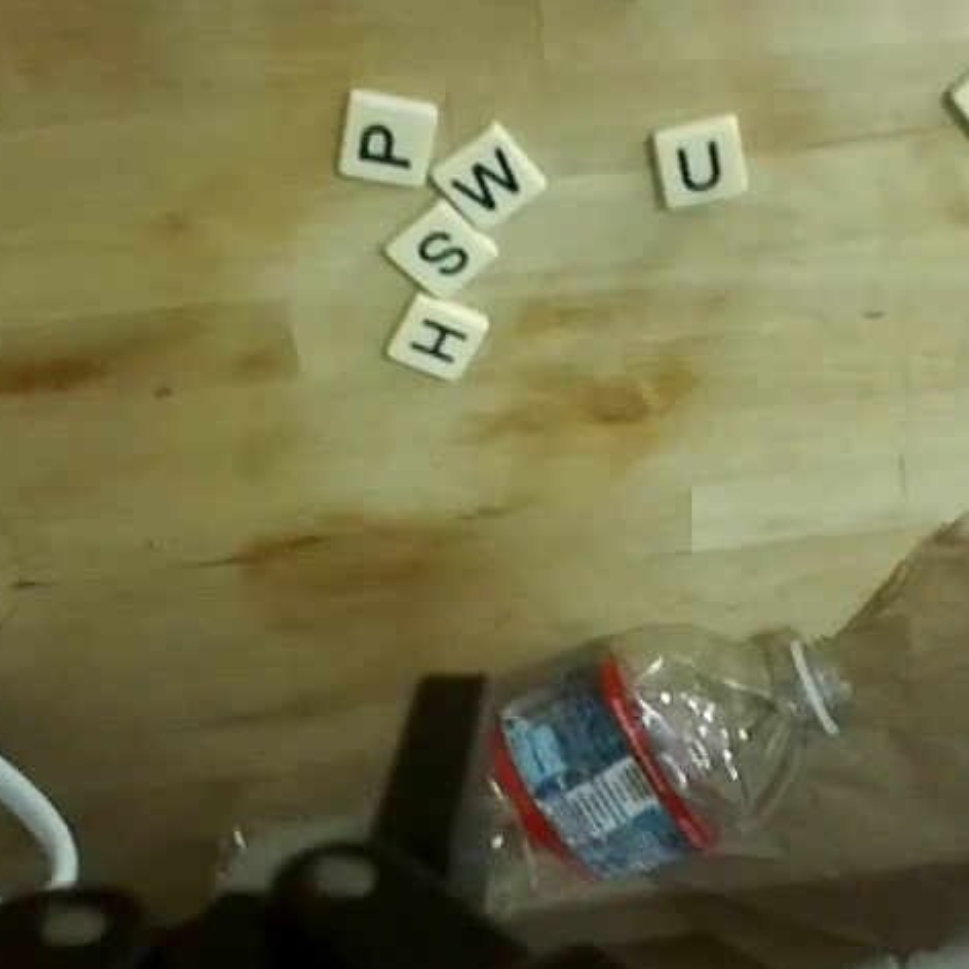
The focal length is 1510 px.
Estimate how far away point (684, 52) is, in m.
0.32
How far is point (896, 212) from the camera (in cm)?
35.5
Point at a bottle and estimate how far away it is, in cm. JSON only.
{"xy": [651, 735], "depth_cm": 40.5}
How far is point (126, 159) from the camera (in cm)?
32.0
